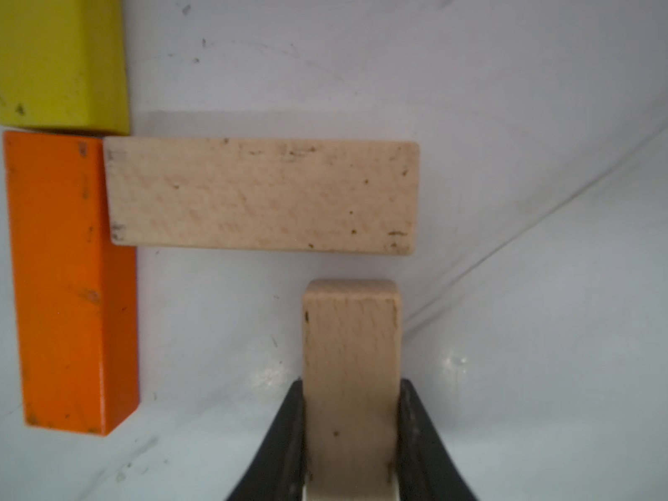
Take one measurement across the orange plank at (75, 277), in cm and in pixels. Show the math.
True size ≈ 8.7 cm
Opposite edges: (64, 134), (87, 433)
Size in pixels = sqrt((87 - 64)^2 + (433 - 134)^2) = 300 px
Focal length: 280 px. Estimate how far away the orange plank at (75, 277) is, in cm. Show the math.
Distance = focal length * true size / size in pixels = 280 * 8.7 / 300 = 8.1 cm
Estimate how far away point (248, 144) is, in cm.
7.7
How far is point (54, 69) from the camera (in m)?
0.076
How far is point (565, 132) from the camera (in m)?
0.083
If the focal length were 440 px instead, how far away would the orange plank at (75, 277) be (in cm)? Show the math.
Distance = focal length * true size / size in pixels = 440 * 8.7 / 300 = 12.8 cm
